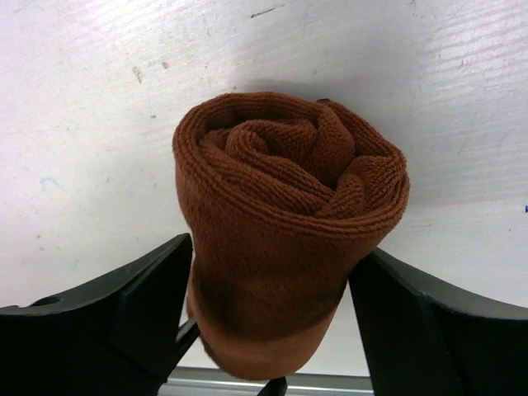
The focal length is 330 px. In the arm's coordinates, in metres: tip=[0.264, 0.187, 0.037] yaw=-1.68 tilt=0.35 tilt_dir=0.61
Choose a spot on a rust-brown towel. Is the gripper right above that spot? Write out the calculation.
Rust-brown towel: at (292, 187)
Spot straight below the gripper: (267, 242)
Gap right in the picture ≈ 0.015 m
Gap up in the picture ≈ 0.050 m
Picture right, in the arm's axes = (cos(yaw), sin(yaw)) = (cos(-1.68), sin(-1.68)) = (-0.109, -0.994)
Picture up, in the arm's axes = (-sin(yaw), cos(yaw)) = (0.994, -0.109)
Move = gap right × picture right + gap up × picture up = 0.015 × (-0.109, -0.994) + 0.050 × (0.994, -0.109) = (0.048, -0.020) m
New position = tip + move = (0.264, 0.187) + (0.048, -0.020) = (0.312, 0.167) m
Length of the move = √(0.048² + (-0.020)²) = 0.052 m
Lined up (within 0.02 m)? 0.052 ≥ 0.02, so no
